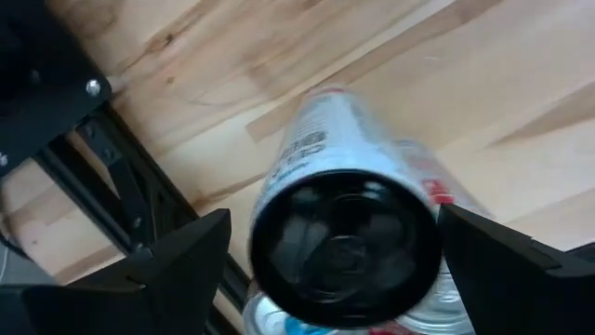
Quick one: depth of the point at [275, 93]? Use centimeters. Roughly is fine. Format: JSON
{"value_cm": 22}
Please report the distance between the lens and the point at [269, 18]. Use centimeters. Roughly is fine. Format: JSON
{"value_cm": 20}
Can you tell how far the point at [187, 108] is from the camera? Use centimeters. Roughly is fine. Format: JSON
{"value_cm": 23}
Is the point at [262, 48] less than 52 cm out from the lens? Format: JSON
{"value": true}
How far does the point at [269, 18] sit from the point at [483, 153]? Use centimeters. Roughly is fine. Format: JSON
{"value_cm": 19}
